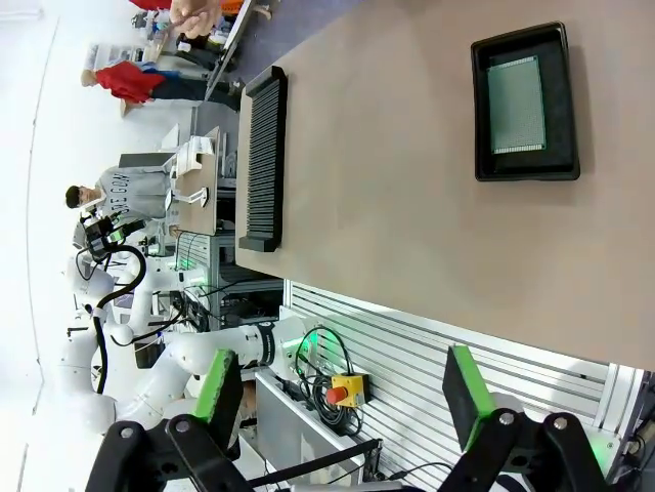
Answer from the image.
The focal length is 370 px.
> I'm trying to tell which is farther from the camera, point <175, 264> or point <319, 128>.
point <175, 264>
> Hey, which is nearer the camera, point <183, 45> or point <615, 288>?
point <615, 288>
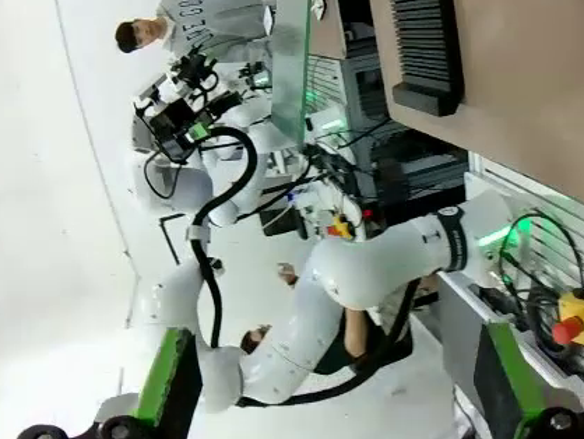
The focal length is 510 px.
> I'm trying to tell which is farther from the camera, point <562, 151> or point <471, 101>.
point <471, 101>
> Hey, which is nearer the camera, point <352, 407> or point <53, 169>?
point <352, 407>
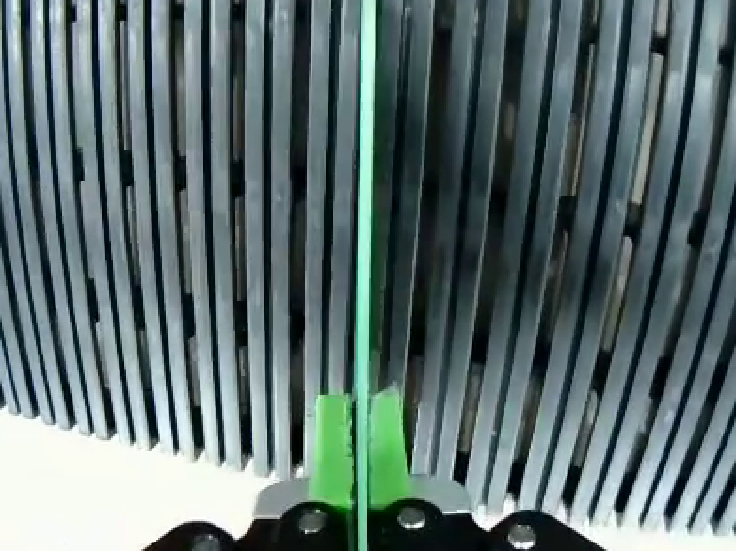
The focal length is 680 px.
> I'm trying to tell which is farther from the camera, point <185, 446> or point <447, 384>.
point <185, 446>
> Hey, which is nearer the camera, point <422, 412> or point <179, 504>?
point <422, 412>
